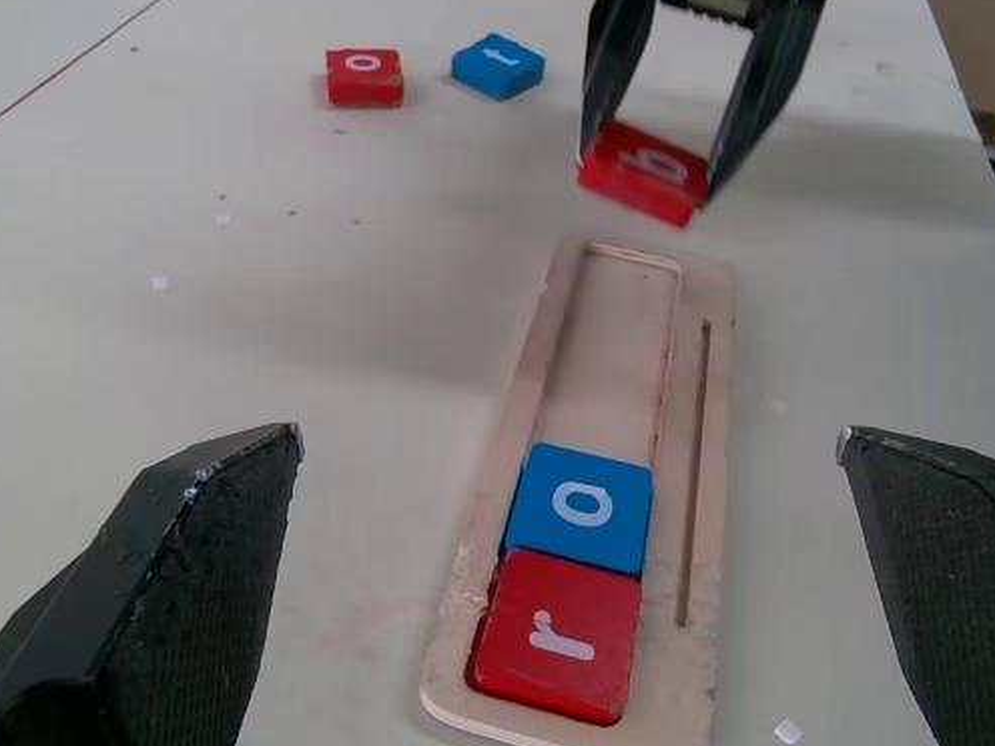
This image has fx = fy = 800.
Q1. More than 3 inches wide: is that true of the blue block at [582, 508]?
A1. no

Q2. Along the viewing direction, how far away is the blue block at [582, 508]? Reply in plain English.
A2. It's 7 inches away.

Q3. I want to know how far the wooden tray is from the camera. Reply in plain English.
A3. About 9 inches from the camera.

